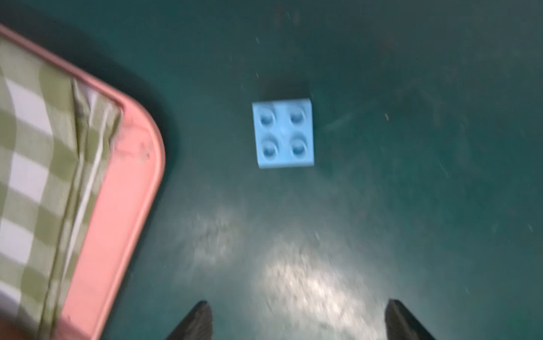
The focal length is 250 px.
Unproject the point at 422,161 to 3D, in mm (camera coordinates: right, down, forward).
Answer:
(92, -5, 146)

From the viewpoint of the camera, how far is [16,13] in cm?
17.1

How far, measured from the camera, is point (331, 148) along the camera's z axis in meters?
0.154

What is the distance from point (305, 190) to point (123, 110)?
0.120 metres

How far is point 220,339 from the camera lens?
196 mm

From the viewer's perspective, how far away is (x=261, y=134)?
0.469ft

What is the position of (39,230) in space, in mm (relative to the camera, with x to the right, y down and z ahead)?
(-147, 36, 179)

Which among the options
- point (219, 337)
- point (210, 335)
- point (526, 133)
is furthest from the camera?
point (219, 337)

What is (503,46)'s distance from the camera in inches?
5.04

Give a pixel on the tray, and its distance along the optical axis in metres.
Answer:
(122, 208), 0.178 metres

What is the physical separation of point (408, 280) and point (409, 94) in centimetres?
11.4

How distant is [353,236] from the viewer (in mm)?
163

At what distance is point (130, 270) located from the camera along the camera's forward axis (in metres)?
0.196

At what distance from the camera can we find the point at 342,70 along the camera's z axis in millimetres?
145

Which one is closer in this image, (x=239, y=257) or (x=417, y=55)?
(x=417, y=55)

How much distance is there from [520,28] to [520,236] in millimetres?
115

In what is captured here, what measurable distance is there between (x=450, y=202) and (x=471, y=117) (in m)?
0.049

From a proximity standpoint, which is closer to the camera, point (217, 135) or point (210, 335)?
point (210, 335)
